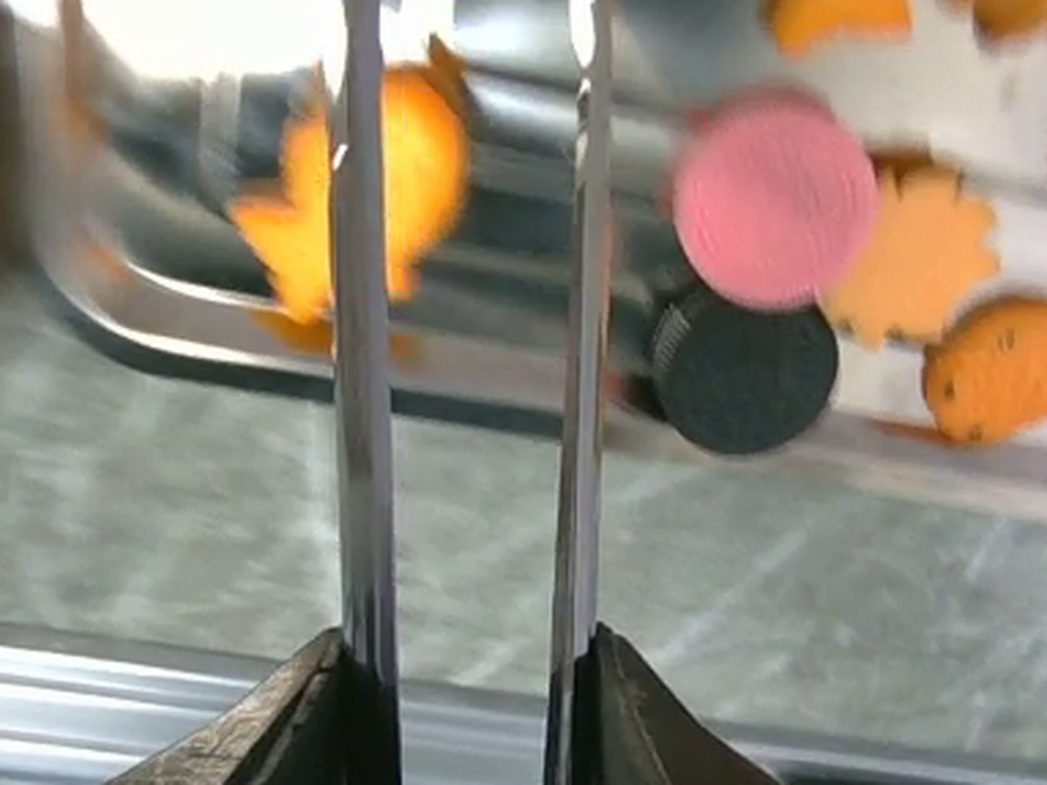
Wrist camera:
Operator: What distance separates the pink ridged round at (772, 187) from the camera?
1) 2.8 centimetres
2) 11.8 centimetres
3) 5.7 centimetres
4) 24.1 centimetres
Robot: 4) 24.1 centimetres
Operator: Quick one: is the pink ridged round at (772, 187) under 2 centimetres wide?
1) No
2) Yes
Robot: 1) No
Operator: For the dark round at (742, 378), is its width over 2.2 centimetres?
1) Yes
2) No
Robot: 1) Yes
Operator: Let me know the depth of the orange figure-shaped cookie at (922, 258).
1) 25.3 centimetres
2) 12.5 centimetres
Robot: 1) 25.3 centimetres
